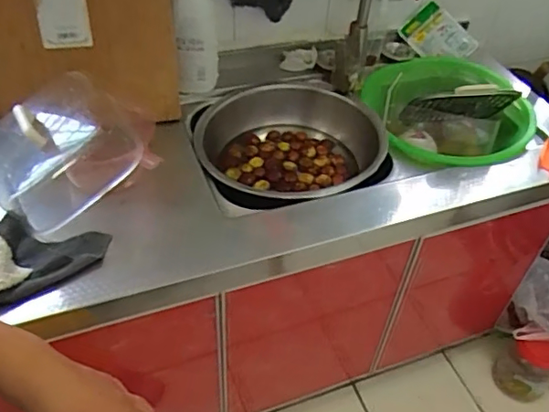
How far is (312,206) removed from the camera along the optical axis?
0.96 m

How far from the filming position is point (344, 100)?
3.932ft

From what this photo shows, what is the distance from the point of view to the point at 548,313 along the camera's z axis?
142.3 centimetres

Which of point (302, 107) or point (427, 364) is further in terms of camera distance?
point (427, 364)

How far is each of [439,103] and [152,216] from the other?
59.7 centimetres

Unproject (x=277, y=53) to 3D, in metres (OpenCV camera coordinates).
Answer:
(0.007, -0.351, 1.265)

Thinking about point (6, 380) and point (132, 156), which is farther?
point (132, 156)

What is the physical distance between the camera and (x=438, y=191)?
3.657ft

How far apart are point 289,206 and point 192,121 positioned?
0.34 meters

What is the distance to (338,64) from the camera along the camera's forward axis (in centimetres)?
122.6

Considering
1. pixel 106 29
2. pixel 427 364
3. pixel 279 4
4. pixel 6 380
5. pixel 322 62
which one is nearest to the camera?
pixel 6 380

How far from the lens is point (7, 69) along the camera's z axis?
1026 mm

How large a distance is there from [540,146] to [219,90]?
687 mm

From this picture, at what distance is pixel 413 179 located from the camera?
1050 mm

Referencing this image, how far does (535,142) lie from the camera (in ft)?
3.71

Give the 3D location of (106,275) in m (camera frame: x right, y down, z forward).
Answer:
(-0.260, 0.107, 0.861)

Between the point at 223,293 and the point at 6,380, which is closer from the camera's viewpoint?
the point at 6,380

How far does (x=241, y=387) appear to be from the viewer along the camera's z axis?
1256 millimetres

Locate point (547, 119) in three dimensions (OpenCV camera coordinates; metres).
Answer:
(0.644, -0.205, 1.267)

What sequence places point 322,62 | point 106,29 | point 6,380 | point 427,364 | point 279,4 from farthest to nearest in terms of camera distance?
point 427,364 → point 322,62 → point 279,4 → point 106,29 → point 6,380

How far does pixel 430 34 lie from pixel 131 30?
0.72 meters

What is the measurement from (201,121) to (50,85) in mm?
295

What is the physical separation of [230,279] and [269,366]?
0.41m
